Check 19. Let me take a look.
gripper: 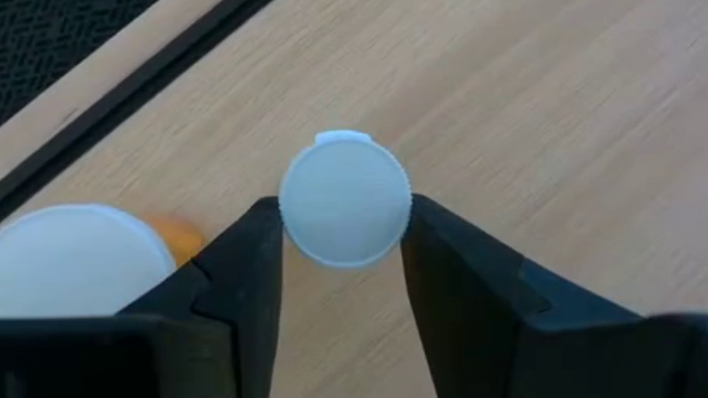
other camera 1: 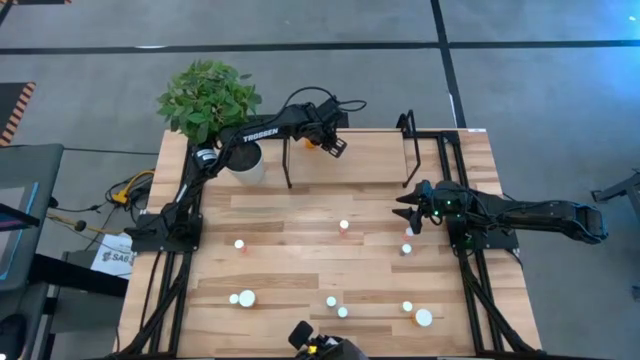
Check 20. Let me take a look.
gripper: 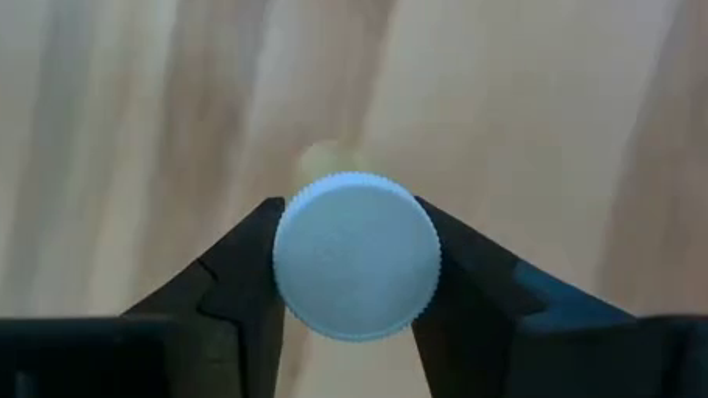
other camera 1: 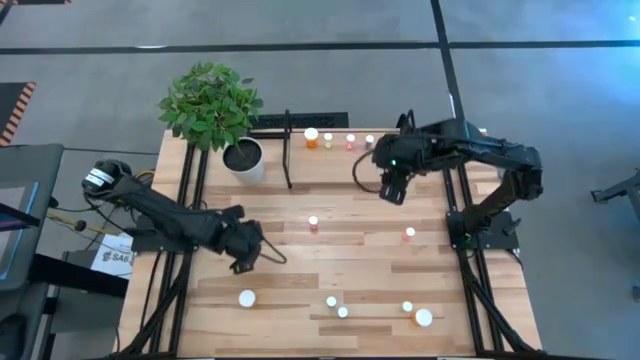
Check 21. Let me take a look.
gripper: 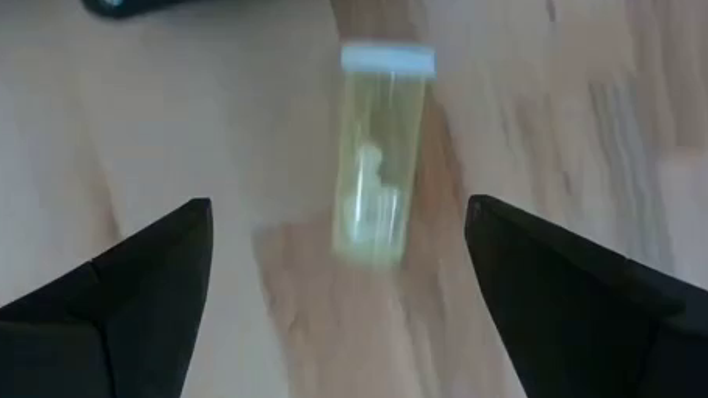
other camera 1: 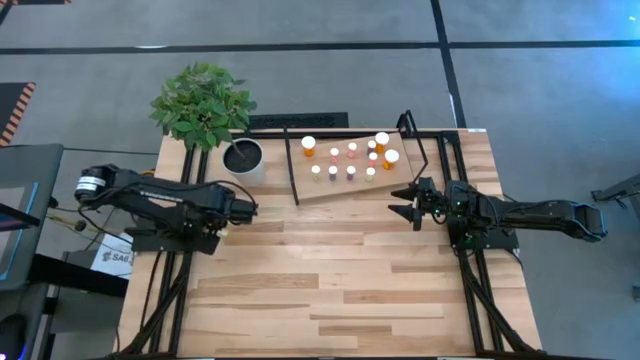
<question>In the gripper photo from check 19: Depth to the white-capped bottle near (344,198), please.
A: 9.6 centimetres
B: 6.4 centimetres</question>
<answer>A: 9.6 centimetres</answer>
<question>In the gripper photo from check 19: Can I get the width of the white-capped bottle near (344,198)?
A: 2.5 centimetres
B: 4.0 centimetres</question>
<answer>A: 2.5 centimetres</answer>
